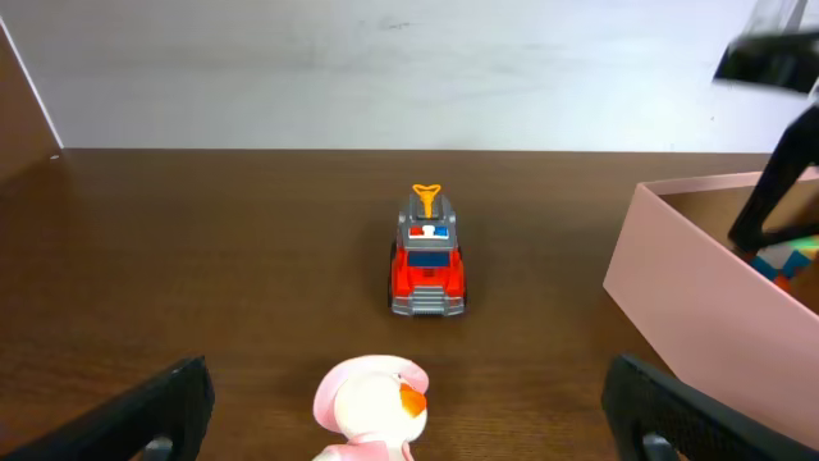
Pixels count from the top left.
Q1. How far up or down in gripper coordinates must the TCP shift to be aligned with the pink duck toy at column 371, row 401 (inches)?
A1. Down by 4.5 inches.

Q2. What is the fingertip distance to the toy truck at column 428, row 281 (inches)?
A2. Approximately 9.0 inches.

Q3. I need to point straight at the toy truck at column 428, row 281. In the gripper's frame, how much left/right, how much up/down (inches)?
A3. Right by 0.5 inches / down by 4.1 inches.

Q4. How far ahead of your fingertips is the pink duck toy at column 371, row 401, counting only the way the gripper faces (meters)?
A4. Approximately 0.094 meters.

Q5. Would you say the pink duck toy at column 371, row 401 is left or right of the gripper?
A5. Left.

